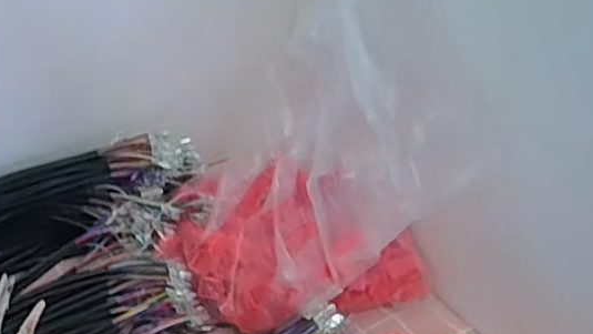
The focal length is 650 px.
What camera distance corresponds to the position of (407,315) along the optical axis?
0.617 metres

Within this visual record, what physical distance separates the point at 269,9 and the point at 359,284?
1.001 ft

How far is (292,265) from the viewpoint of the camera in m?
0.491

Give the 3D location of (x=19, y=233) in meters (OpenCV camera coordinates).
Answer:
(-0.252, 0.060, 0.556)

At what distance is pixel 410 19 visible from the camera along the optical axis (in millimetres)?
574

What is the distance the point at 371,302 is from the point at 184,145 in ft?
0.854

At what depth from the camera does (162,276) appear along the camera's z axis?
53.1 centimetres

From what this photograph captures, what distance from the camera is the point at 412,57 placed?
0.582m

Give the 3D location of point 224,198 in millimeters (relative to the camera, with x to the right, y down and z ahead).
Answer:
(-63, 27, 545)

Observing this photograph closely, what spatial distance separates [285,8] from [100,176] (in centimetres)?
26.5

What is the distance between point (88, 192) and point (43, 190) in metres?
0.040

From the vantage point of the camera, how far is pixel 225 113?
698 mm

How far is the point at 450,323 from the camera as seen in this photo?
1.982ft

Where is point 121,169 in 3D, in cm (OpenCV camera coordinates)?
(-16.4, 0.2, 58.6)

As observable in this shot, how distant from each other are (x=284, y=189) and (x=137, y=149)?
0.535 feet

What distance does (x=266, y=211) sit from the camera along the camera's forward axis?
19.41 inches

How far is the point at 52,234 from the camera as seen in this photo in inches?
22.42
